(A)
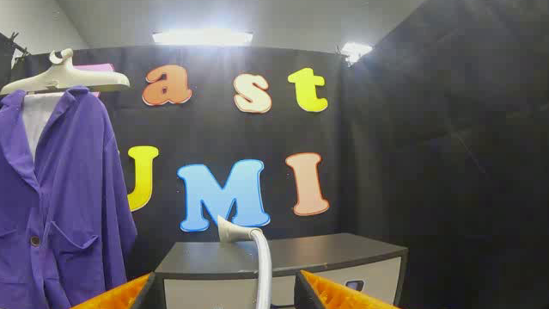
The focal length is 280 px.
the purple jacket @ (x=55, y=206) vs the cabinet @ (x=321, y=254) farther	the cabinet
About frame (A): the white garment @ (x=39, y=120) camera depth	474 mm
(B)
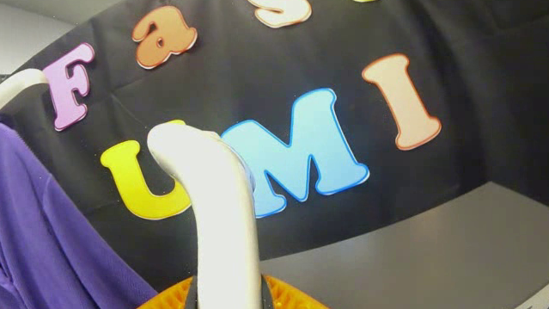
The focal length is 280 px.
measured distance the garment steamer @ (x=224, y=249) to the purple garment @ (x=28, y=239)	308 mm
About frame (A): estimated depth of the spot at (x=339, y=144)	1275 mm
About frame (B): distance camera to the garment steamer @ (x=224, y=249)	116 mm
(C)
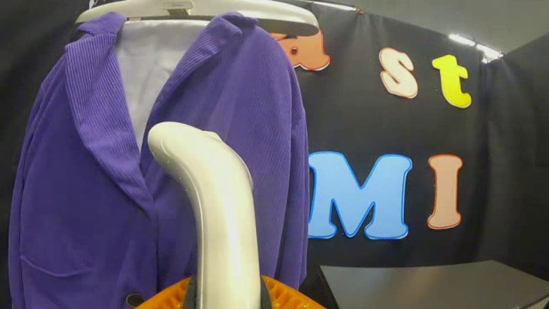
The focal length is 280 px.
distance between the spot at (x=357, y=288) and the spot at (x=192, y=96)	455 mm
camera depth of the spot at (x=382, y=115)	929 mm
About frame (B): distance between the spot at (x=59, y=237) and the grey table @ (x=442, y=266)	505 mm
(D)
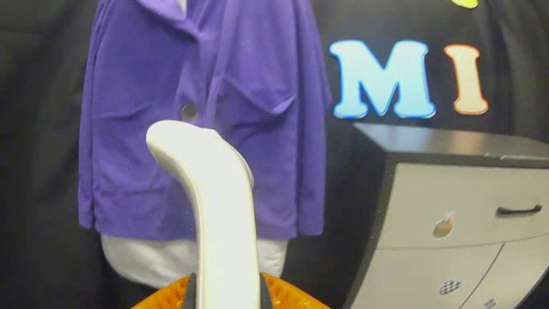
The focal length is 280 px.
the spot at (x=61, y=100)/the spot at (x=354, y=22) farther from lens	the spot at (x=354, y=22)
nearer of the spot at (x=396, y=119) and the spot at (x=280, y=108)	the spot at (x=280, y=108)
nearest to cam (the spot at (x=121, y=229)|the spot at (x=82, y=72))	the spot at (x=121, y=229)
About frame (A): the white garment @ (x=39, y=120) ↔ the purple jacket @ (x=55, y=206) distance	249 mm
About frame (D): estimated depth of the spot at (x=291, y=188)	373 mm
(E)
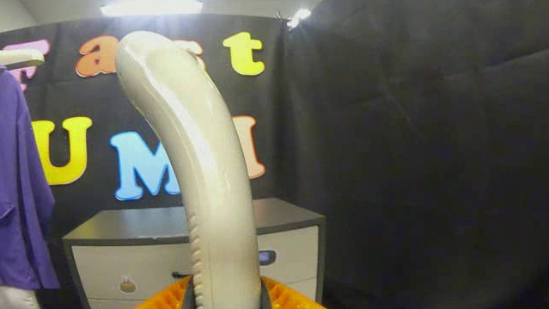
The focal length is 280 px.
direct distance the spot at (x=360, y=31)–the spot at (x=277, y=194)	801 mm
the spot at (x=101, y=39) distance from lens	1027 mm
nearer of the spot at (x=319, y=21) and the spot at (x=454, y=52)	the spot at (x=454, y=52)
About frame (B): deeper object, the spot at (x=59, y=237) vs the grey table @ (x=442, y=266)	the grey table @ (x=442, y=266)
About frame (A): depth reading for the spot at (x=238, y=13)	2765 mm
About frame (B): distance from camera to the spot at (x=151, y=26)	802 mm
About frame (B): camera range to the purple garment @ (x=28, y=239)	233 mm
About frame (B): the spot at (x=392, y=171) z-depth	753 mm
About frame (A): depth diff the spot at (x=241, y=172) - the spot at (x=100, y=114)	610 mm
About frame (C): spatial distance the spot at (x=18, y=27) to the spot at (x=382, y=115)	1289 mm
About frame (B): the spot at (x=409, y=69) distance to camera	737 mm
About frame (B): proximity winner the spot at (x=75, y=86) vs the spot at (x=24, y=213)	the spot at (x=24, y=213)
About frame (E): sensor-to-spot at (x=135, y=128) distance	1017 mm
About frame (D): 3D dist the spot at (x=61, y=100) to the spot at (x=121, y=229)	714 mm
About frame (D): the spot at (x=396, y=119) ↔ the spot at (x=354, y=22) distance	411 mm
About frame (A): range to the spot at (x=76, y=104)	500 mm
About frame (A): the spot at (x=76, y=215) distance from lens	437 mm
